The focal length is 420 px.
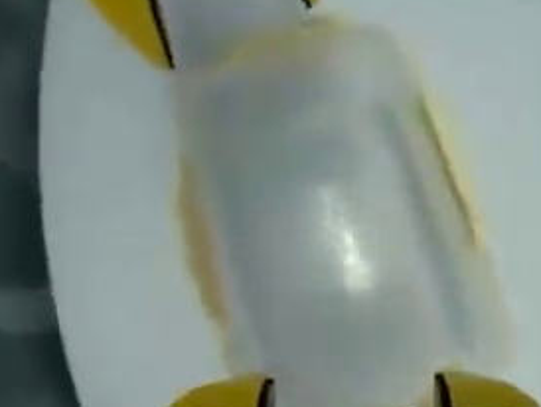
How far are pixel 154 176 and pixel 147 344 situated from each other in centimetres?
10.4

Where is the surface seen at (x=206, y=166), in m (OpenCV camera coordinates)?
(-0.040, -0.022, 0.256)

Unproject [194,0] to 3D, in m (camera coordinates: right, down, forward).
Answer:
(-0.065, -0.156, 0.298)

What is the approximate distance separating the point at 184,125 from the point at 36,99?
0.166 meters

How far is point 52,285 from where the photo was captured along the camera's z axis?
260 millimetres

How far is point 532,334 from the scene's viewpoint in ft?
0.627

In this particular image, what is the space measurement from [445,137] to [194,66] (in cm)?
17.5

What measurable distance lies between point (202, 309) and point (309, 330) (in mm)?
62

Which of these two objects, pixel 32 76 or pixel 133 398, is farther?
pixel 32 76

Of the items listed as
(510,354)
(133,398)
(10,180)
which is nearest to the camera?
(510,354)

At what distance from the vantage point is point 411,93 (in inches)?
9.54

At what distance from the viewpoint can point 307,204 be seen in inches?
9.34

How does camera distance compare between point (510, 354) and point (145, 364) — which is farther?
point (145, 364)

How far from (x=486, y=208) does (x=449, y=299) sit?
57mm

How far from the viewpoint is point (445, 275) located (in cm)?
21.1

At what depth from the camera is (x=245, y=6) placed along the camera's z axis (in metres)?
0.285

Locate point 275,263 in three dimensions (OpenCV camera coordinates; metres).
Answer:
(0.002, 0.034, 0.232)

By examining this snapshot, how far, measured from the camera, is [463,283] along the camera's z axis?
0.682 feet

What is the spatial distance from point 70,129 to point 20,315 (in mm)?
141

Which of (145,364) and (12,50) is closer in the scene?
(145,364)

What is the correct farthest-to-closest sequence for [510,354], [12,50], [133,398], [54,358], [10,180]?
1. [12,50]
2. [10,180]
3. [54,358]
4. [133,398]
5. [510,354]

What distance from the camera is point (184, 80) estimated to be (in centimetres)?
27.8

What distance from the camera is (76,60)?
308 mm
